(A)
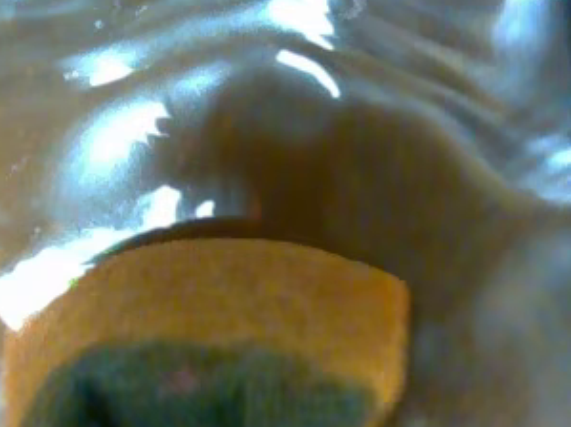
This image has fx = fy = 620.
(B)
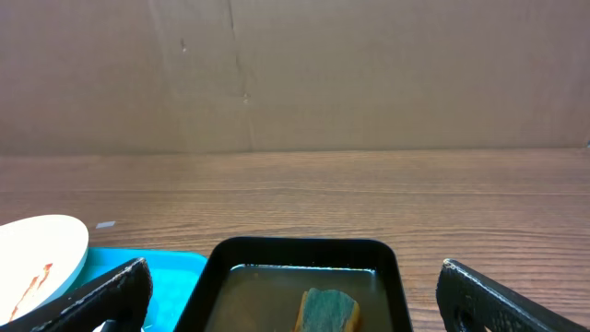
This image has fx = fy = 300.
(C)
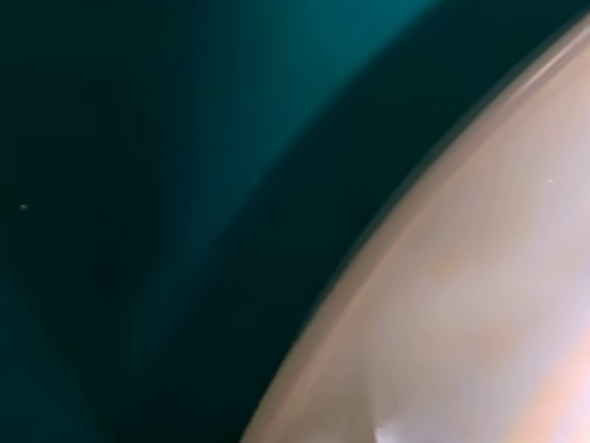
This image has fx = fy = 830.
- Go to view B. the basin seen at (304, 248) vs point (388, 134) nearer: the basin seen at (304, 248)
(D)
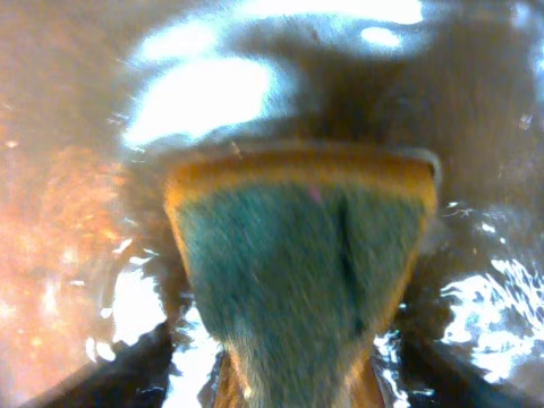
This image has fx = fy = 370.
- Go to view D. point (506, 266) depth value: 0.089 m
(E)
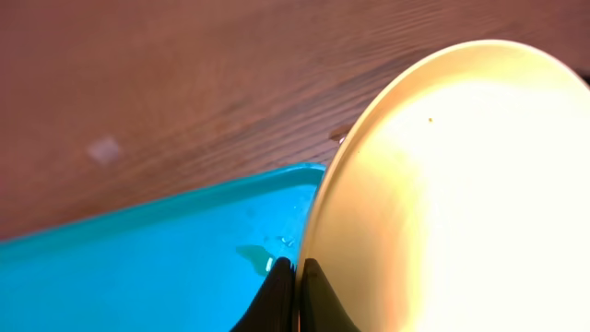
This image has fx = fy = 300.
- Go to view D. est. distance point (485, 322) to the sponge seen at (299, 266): 0.057 m
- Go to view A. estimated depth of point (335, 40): 0.093 m
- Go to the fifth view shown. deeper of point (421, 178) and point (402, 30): point (402, 30)
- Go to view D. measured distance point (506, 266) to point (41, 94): 0.119 m
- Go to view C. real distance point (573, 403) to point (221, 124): 0.052 m
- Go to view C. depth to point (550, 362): 0.094 m
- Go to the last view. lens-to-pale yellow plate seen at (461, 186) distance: 0.110 m
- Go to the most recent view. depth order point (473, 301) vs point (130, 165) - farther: point (130, 165)
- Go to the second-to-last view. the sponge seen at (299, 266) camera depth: 0.074 m
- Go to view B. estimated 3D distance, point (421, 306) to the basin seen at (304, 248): 0.126 m
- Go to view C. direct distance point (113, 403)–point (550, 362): 0.049 m
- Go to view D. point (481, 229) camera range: 0.087 m
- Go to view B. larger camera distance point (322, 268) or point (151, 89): point (151, 89)
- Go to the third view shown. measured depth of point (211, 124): 0.082 m
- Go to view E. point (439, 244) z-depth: 0.112 m
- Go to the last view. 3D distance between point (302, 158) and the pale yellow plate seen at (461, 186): 0.159 m
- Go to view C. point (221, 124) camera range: 0.082 m
